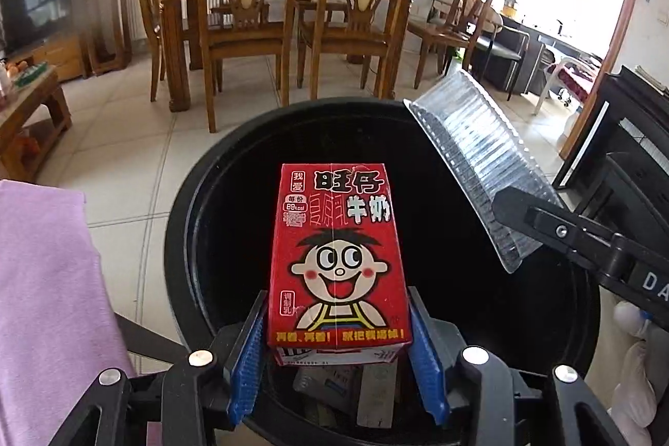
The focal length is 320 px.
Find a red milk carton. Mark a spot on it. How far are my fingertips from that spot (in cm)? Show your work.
Where the fingertips would meet: at (337, 303), depth ~ 13.1 cm
Red milk carton: at (338, 301), depth ~ 11.1 cm
Ahead = object depth - fingertip depth = 11.1 - 13.1 = -2.0 cm
Right of the fingertips ~ 0.0 cm
Down from the fingertips ~ -0.6 cm
Total distance = sqrt(ahead**2 + right**2 + down**2) = sqrt((-2.0)**2 + 0.0**2 + (-0.6)**2) = 2.1 cm
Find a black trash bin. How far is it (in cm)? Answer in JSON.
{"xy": [555, 303], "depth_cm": 18.0}
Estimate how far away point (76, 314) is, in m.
0.111
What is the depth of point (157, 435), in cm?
9.2
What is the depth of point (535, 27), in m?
2.093
